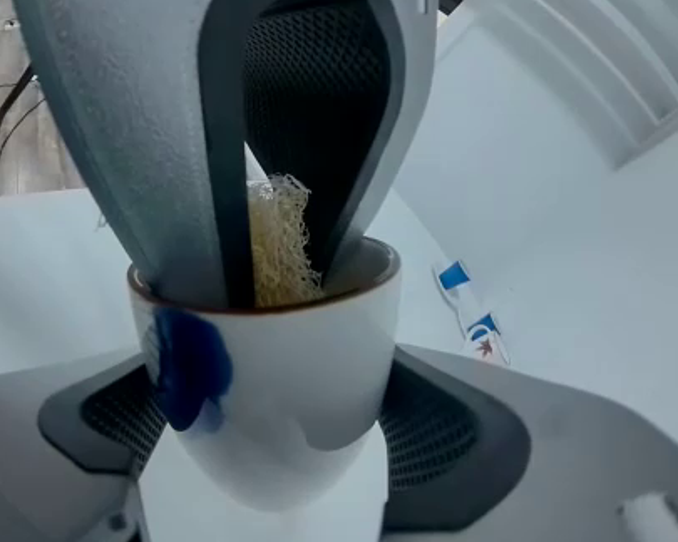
### Which is at a greater distance from the camera, the point at (267, 357) or the point at (369, 173)?
The point at (369, 173)

### Give the depth of the point at (452, 183) relative to the camera.
117.8 cm

### How much distance separates the camera from the cup at (280, 370)?
4.7 cm

### Are the camera and the point at (47, 243) separated by more than 8 cm? (yes/no)
Yes

### What's the z-distance of the point at (482, 166) from the camera?
109.8 cm

